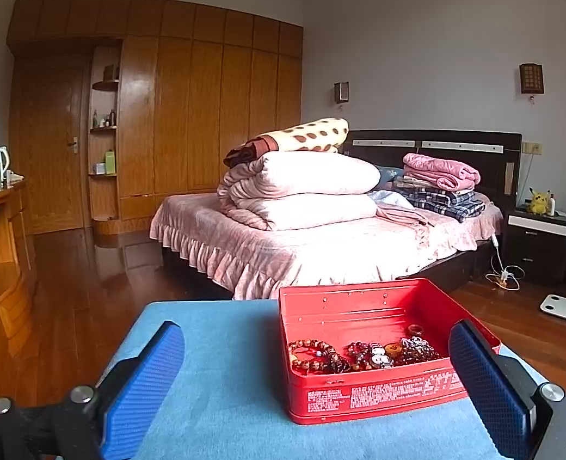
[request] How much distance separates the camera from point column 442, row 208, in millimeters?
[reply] Roughly 1800 mm.
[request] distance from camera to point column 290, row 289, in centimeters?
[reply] Roughly 51 cm.
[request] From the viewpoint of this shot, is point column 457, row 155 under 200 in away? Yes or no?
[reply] Yes.
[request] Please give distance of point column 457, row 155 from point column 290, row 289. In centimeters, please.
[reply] Roughly 255 cm.
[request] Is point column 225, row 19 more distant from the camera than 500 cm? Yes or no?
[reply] No.
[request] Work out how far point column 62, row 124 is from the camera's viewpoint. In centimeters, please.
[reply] Roughly 304 cm.
